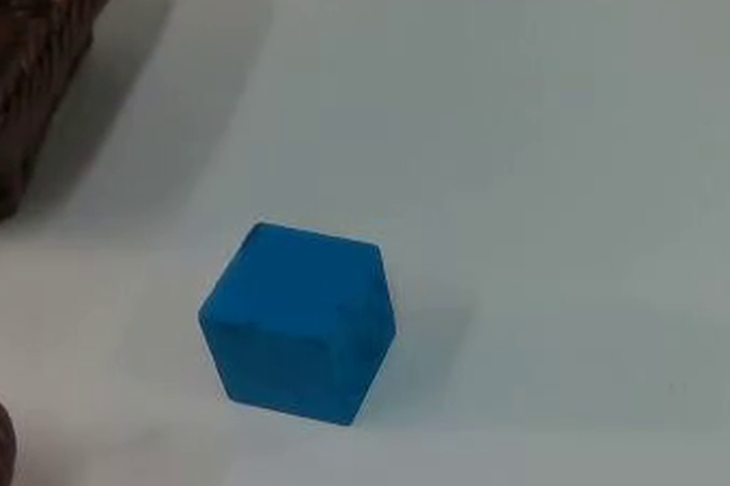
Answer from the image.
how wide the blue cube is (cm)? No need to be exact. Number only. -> 7
